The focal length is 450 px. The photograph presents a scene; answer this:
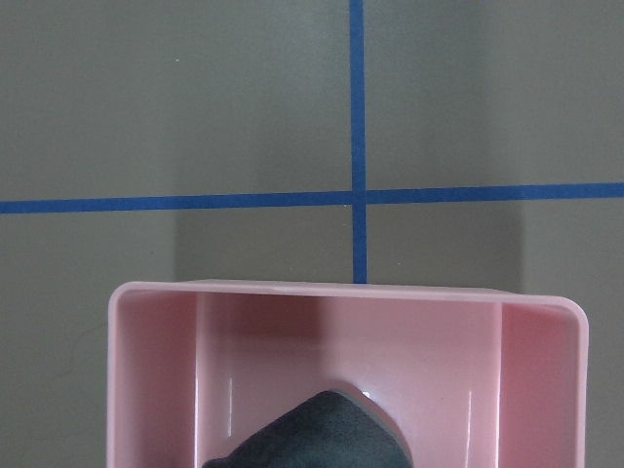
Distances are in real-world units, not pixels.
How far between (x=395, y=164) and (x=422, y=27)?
0.10 m

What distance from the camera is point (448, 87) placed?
322 mm

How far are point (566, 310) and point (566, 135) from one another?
150 mm

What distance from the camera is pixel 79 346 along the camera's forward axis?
36.0cm

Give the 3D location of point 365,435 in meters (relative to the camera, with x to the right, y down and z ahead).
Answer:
(0.035, 0.136, 0.303)

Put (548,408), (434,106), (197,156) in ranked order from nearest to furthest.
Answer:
(548,408) → (434,106) → (197,156)

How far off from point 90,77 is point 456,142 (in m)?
0.29

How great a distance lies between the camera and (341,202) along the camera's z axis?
333 millimetres

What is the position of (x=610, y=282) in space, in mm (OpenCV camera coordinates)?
(205, 34, 310)

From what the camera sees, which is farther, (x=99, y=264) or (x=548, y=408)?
(x=99, y=264)

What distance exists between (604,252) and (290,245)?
0.721 feet

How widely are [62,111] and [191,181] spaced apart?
4.79 inches

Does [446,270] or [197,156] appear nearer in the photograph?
[446,270]

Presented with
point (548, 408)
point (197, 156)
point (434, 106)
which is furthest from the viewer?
point (197, 156)

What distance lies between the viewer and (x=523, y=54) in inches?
12.43

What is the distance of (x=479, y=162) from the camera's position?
1.050ft

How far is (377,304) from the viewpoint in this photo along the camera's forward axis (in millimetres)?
327

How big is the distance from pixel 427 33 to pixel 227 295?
241 mm

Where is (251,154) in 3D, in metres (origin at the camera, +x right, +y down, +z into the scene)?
(-0.047, -0.059, 0.341)

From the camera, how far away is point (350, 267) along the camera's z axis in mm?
333

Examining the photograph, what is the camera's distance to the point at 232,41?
34.2cm

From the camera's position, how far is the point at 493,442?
12.50 inches

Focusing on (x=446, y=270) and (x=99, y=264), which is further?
(x=99, y=264)
